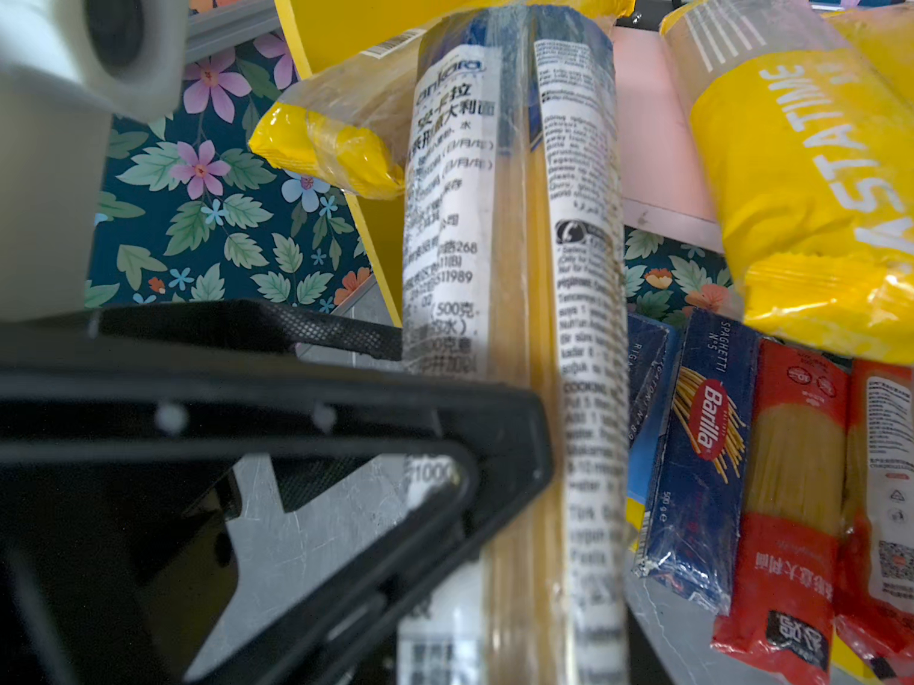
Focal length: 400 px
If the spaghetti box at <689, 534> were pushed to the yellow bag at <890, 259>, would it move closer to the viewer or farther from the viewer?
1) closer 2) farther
1
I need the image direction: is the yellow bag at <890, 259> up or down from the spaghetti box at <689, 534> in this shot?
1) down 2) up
2
